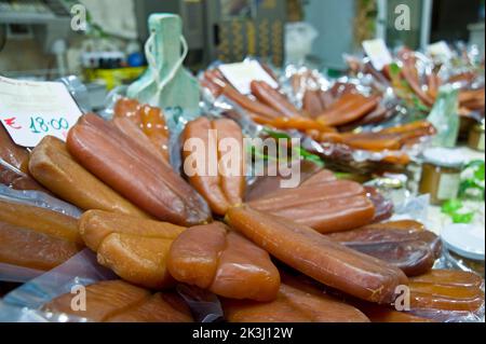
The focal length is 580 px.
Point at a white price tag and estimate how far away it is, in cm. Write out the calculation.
Location: (246, 76)
Edge pixels: (219, 69), (275, 81)
Size in pixels = sqrt((275 - 219)^2 + (81 - 69)^2) = 57 px
True size: about 10.4 cm
Depth = focal length * true size / size in pixels = 580 * 10.4 / 57 = 105.8 cm
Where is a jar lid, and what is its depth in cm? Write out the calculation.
Location: (444, 157)
Edge pixels: (423, 154), (464, 161)
Size in pixels = sqrt((464 - 423)^2 + (161 - 154)^2) = 42 px
True size: about 6.2 cm
Depth = focal length * true size / size in pixels = 580 * 6.2 / 42 = 85.6 cm
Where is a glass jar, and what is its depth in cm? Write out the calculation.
Location: (441, 175)
Edge pixels: (436, 204), (444, 148)
Size in pixels = sqrt((444 - 436)^2 + (204 - 148)^2) = 57 px
True size: about 8.5 cm
Depth = focal length * true size / size in pixels = 580 * 8.5 / 57 = 86.5 cm
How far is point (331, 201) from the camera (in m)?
0.638
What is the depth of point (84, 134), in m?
0.586
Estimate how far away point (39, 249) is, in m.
0.520
